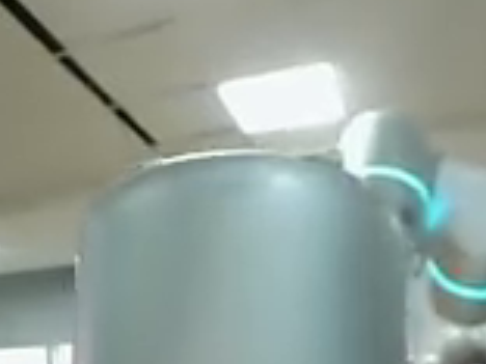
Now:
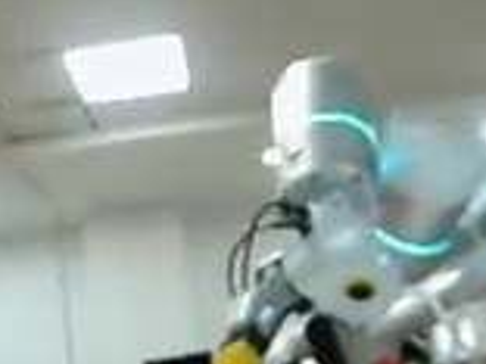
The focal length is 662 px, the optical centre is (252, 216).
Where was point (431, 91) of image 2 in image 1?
out of view
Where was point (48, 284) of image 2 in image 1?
hidden
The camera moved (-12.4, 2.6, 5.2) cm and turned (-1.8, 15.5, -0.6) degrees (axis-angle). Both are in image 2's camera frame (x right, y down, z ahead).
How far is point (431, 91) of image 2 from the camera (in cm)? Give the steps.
Same point in image 1: out of view, so can't triangulate
Depth: about 422.5 cm
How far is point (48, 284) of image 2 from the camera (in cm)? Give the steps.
Same point in image 1: hidden, so can't triangulate
Depth: about 497.7 cm
